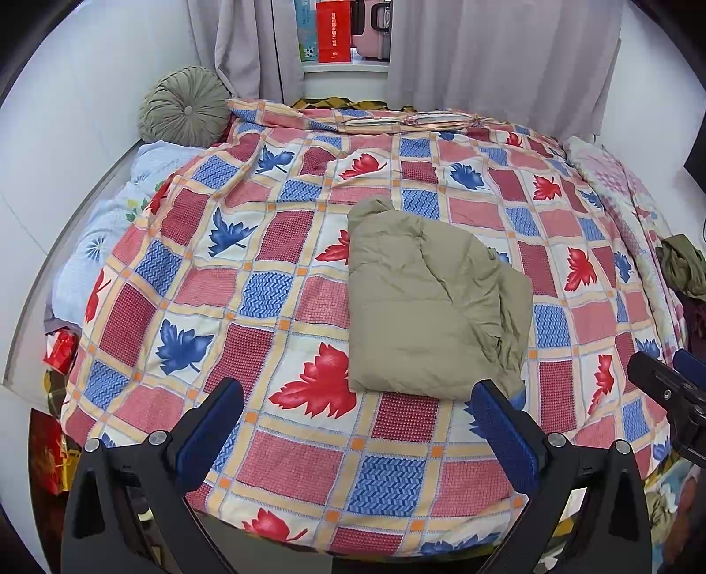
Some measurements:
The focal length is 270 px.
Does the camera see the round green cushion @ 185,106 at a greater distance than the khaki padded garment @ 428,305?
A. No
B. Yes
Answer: B
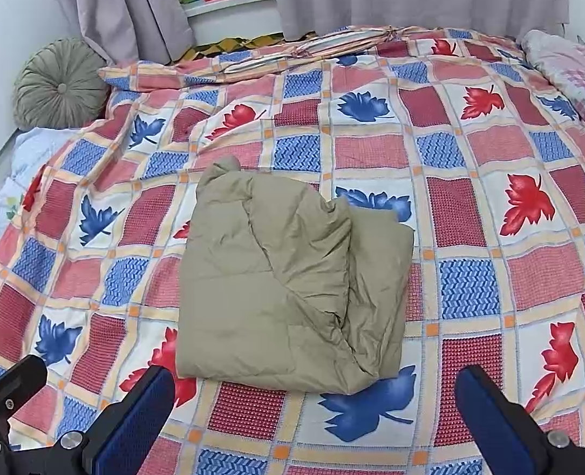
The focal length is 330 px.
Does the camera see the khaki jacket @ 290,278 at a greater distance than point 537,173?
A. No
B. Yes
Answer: A
